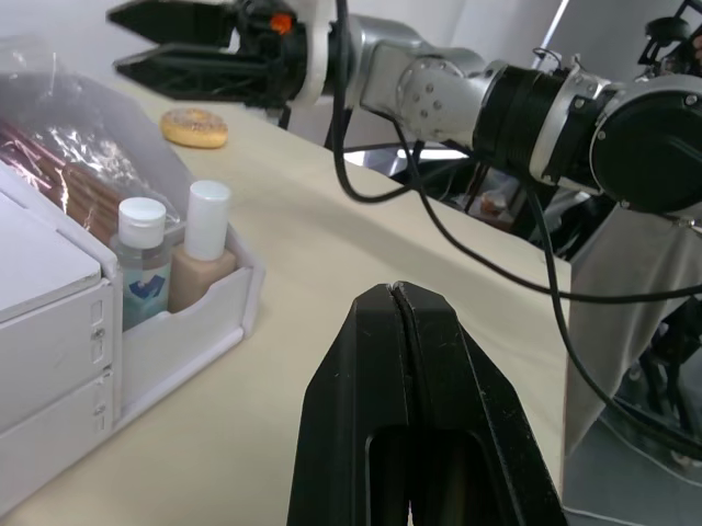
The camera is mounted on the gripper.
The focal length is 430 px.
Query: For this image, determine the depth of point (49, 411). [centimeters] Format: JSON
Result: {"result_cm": 17.7}
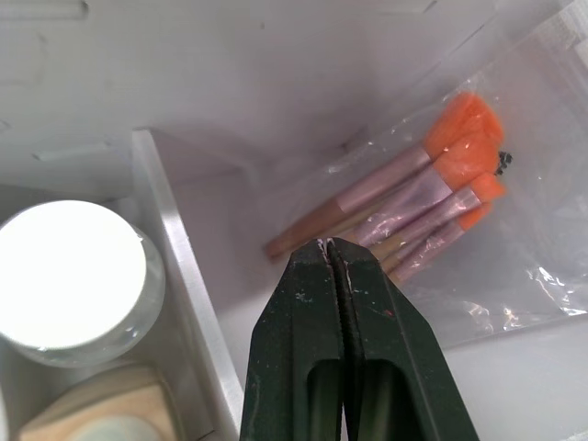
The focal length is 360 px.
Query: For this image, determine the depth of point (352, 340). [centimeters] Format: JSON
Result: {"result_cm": 6.1}
